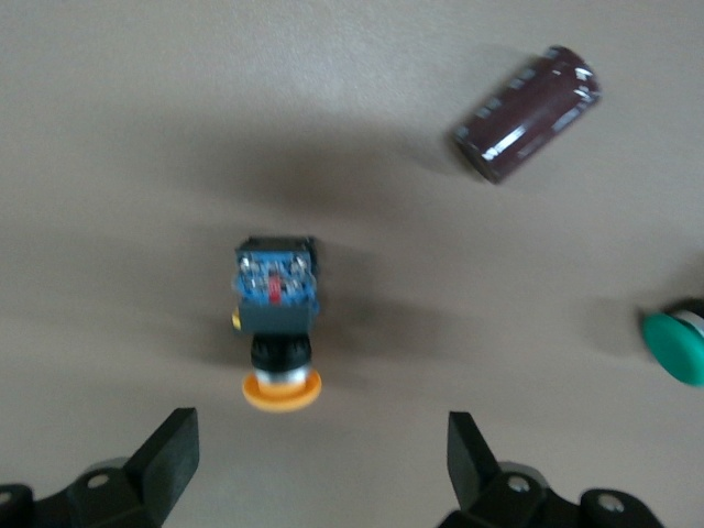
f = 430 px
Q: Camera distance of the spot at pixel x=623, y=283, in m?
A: 0.216
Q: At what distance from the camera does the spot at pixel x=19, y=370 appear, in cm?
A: 23.1
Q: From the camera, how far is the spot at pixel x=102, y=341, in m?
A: 0.225
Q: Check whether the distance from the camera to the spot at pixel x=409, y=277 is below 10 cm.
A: nope
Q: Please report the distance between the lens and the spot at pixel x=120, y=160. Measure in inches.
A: 7.6
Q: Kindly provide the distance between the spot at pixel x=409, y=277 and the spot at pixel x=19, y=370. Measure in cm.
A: 21.8
